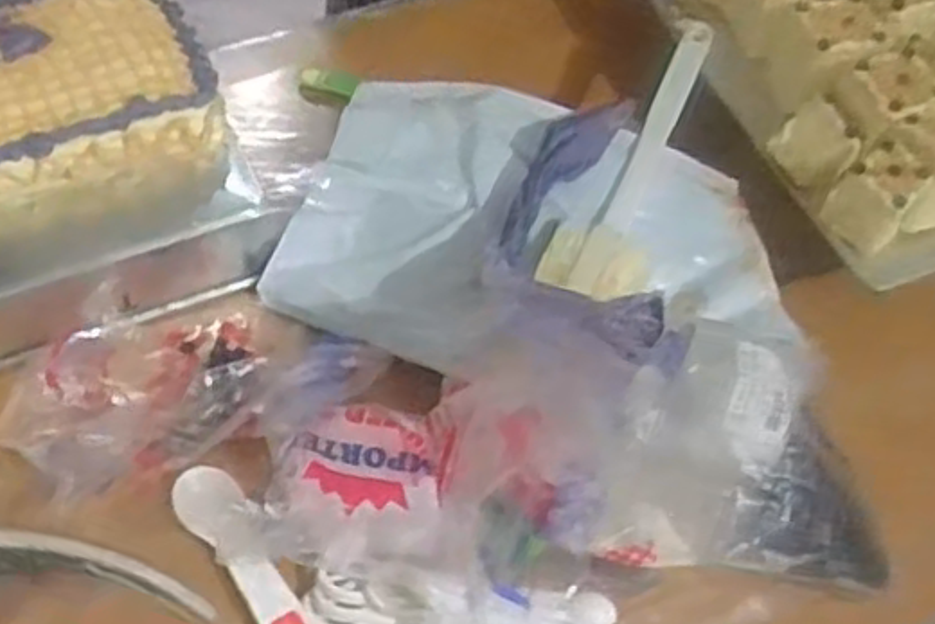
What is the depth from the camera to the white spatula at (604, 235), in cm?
56.3
